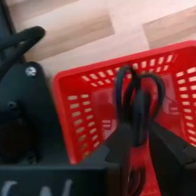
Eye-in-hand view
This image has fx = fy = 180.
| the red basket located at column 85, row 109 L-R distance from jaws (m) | 0.048 left |
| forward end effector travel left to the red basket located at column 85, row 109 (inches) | 2.4 |
